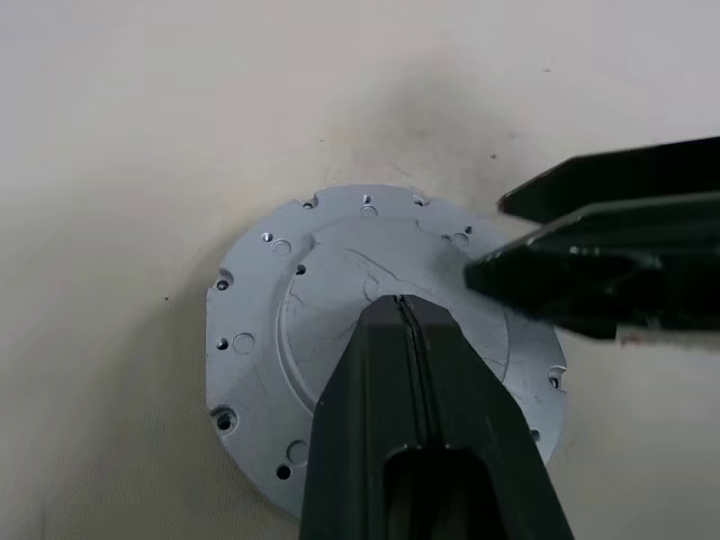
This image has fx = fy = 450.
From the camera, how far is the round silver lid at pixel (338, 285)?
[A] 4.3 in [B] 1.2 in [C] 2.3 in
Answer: A
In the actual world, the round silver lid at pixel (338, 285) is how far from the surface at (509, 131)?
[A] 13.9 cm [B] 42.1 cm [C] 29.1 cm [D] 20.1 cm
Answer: A
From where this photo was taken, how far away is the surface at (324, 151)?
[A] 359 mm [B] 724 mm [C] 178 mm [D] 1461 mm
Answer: C
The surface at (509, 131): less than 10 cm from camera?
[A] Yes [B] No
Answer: B
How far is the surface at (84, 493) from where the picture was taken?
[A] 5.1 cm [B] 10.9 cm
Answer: B
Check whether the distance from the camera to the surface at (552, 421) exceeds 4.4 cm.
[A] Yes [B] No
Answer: A
